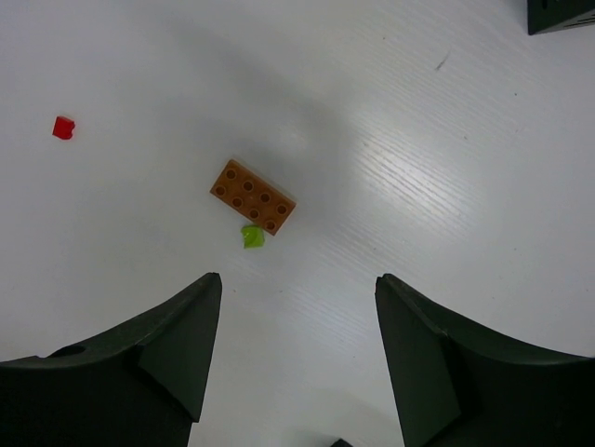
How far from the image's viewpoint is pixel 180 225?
1.023 feet

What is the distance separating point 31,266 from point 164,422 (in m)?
0.325

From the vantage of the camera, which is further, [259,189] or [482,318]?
[482,318]

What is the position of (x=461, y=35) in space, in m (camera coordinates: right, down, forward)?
(0.114, -0.139, 0.261)

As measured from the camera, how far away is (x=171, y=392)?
0.092 meters

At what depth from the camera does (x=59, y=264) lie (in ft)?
1.075

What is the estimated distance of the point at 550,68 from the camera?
0.264 m

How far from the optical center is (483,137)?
0.280 m

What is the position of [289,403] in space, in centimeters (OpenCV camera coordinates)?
(-1.4, 17.2, 35.7)

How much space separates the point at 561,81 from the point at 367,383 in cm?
29.7

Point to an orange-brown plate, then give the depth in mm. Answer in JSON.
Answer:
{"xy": [253, 196], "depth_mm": 292}

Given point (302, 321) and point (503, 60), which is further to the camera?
point (302, 321)

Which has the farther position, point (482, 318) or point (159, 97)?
point (482, 318)

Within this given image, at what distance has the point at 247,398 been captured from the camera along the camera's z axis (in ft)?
1.173

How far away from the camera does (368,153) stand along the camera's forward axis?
28.7cm

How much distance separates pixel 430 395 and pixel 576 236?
0.287 meters

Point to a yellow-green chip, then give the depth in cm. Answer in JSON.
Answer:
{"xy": [252, 237], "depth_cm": 30.3}

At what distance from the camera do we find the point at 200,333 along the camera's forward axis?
119 mm

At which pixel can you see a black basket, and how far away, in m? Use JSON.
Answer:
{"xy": [561, 14], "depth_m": 0.226}

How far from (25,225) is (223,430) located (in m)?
0.270
